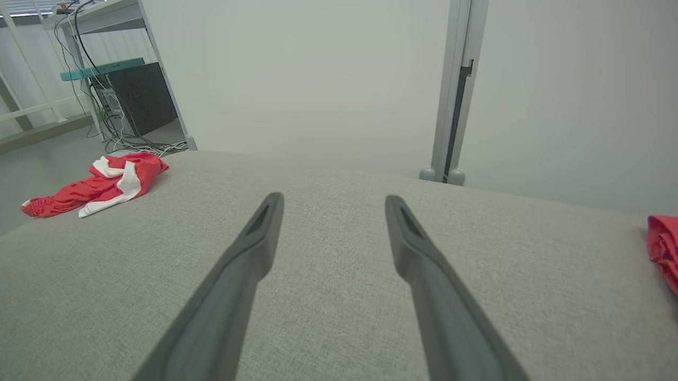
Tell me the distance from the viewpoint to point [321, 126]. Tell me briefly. The distance from the camera to point [321, 126] is 738 millimeters.
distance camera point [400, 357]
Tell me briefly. Point [400, 357] sits 178 millimeters from the camera.
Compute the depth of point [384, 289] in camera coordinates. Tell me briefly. The camera sees point [384, 289] at a depth of 224 millimeters.
